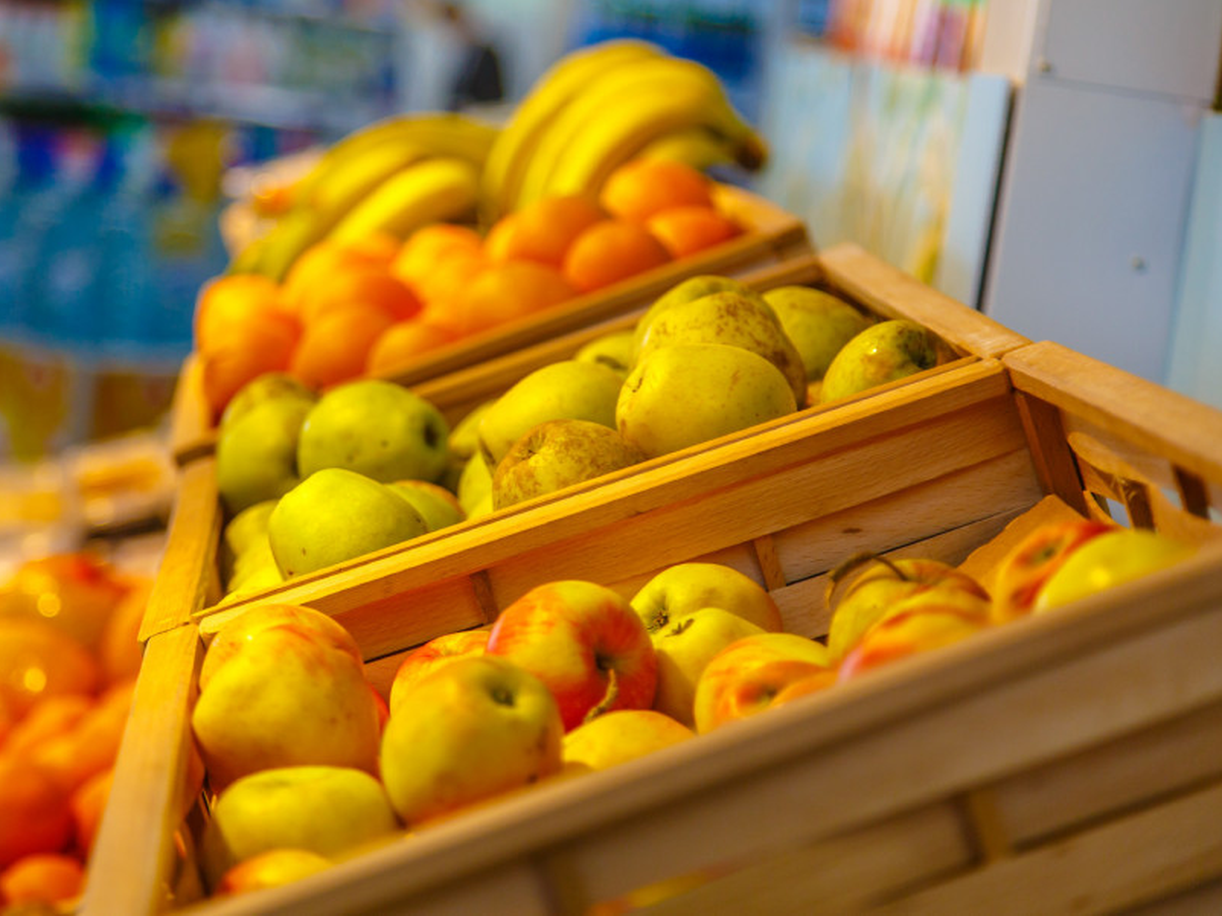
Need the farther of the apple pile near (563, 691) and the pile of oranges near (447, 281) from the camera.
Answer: Farther: the pile of oranges
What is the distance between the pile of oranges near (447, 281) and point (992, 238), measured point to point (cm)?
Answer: Somewhere around 36 cm.
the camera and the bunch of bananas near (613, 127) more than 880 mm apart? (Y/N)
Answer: Y
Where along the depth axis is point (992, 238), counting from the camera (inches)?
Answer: Its depth is about 49 in.
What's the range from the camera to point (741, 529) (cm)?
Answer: It's roughly 99 cm from the lens.
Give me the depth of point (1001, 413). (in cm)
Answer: 99 cm, roughly.
